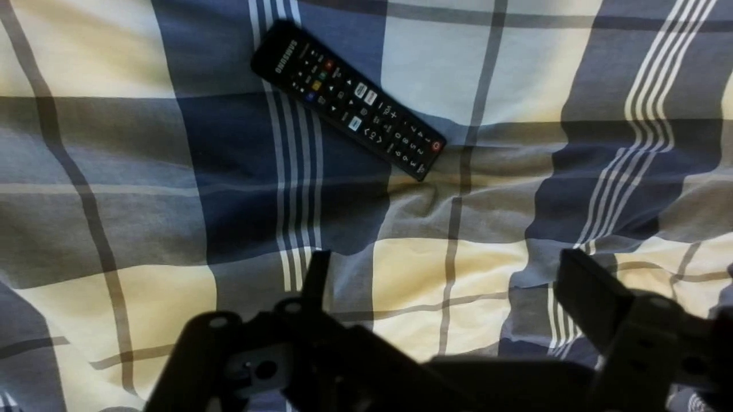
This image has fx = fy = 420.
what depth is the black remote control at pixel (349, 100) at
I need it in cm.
About 31.0 centimetres from the camera.

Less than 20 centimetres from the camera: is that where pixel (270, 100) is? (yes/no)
no

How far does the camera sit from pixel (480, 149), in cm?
Roughly 35.4 centimetres.

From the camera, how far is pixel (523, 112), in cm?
Its depth is about 34.0 centimetres.

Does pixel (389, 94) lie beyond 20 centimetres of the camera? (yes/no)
yes

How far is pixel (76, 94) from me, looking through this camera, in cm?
Its depth is about 27.4 centimetres.

